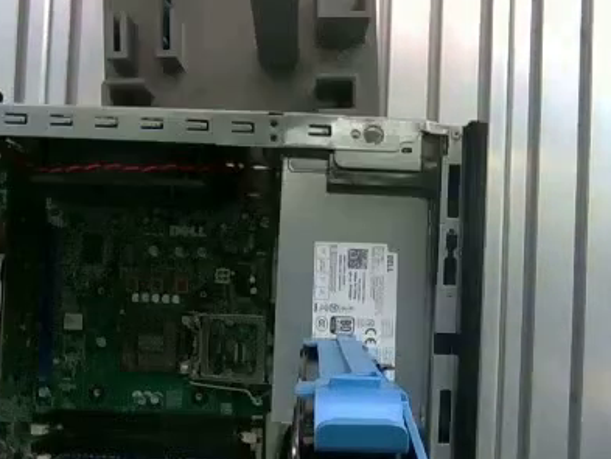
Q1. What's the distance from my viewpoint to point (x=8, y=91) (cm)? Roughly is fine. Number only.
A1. 48

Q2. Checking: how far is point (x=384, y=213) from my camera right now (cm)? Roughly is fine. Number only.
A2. 32

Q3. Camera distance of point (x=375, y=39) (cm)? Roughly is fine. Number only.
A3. 46

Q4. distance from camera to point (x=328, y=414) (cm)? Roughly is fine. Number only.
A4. 12

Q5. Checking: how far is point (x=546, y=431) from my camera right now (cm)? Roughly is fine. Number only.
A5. 47

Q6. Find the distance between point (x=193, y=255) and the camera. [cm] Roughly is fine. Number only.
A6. 45

